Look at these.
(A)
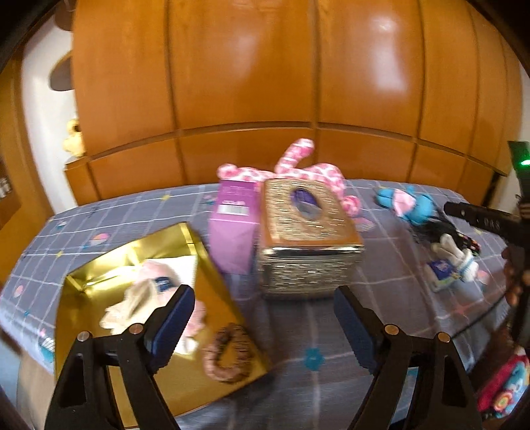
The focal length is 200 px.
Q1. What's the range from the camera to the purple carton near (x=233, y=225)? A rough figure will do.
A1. 249 millimetres

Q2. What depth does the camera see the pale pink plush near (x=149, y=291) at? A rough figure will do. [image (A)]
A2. 213 millimetres

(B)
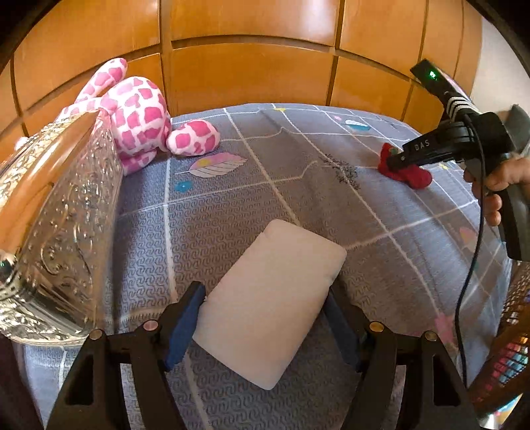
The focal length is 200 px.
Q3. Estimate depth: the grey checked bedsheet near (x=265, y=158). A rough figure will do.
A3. 233 millimetres

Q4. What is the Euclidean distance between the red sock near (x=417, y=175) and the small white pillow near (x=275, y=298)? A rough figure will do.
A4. 262 millimetres

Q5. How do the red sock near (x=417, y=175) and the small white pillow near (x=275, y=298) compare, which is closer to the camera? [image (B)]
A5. The small white pillow

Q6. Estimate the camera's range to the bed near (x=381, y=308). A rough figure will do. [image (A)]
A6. 244 millimetres

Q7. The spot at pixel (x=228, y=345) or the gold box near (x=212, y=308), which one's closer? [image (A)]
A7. The spot at pixel (x=228, y=345)

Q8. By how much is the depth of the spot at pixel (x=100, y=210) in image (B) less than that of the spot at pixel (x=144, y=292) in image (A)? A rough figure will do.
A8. 105 millimetres

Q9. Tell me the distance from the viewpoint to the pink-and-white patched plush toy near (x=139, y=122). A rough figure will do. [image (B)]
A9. 145 millimetres

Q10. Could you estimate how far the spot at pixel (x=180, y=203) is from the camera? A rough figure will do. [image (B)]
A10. 176 millimetres

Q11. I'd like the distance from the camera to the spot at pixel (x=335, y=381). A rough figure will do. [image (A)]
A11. 170 millimetres

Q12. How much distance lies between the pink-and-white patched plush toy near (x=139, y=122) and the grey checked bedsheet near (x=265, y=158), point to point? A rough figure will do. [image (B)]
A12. 148 millimetres

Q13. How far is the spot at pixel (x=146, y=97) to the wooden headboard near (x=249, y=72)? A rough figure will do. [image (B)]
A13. 299 millimetres

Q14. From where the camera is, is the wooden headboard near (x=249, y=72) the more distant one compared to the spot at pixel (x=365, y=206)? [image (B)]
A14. Yes

